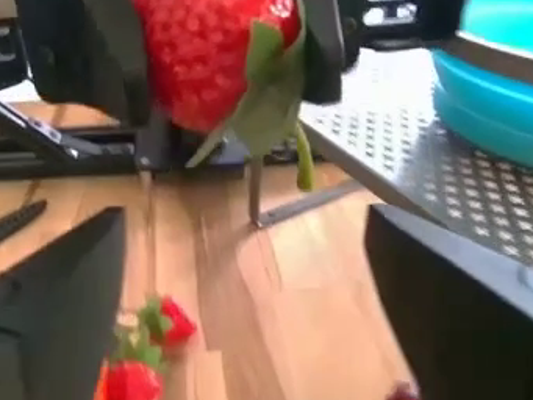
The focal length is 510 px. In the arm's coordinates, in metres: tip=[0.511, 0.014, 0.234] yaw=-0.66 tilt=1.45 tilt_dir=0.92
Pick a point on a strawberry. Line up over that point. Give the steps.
Strawberry: at (211, 24)
Spot straight below the gripper: (255, 220)
Gap right in the image ~ -0.008 m
Gap up in the image ~ 0.002 m
Image right, in the arm's axes = (cos(yaw), sin(yaw)) = (cos(-0.66), sin(-0.66)) = (0.790, -0.613)
Image up, in the arm's axes = (-sin(yaw), cos(yaw)) = (0.613, 0.790)
Move = gap right * image right + gap up * image up = -0.008 * (0.790, -0.613) + 0.002 * (0.613, 0.790) = (-0.005, 0.006) m
New position = tip + move = (0.511, 0.014) + (-0.005, 0.006) = (0.506, 0.020) m
Distance to move = sqrt((-0.005)**2 + 0.006**2) = 0.008 m
Lined up before the move (within 0.02 m)? 0.008 < 0.02, so yes
